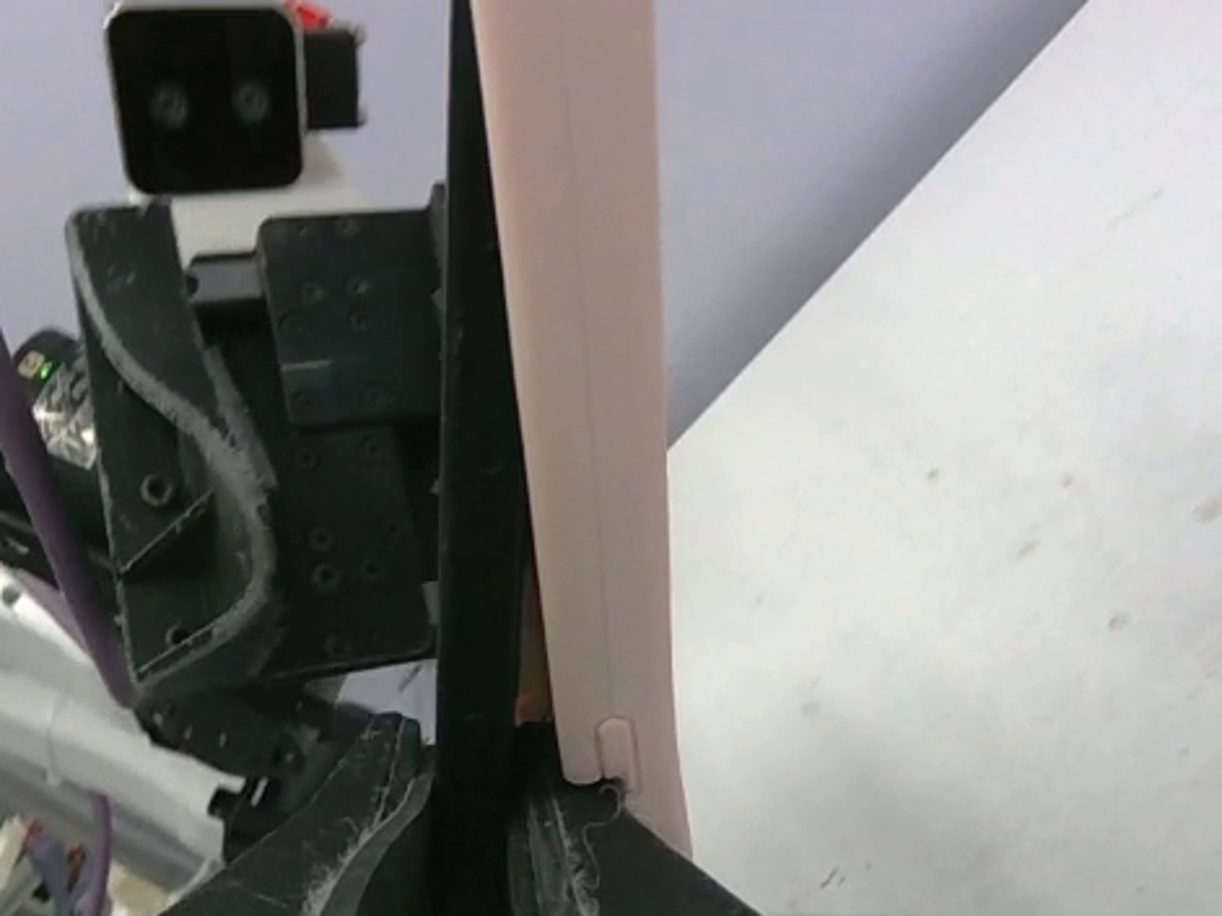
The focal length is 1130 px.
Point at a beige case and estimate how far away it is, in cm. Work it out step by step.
Position in the image: (572, 302)
Opposite edges: (523, 417), (665, 411)
Apparent span = sqrt((665 - 523)^2 + (417 - 411)^2) = 142 px
Actual span: about 1.2 cm
Distance from the camera = focal length * actual span / apparent span = 1130 * 1.2 / 142 = 9.5 cm
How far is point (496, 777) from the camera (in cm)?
11.7
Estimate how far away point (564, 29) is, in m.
0.08
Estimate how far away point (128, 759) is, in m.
0.46
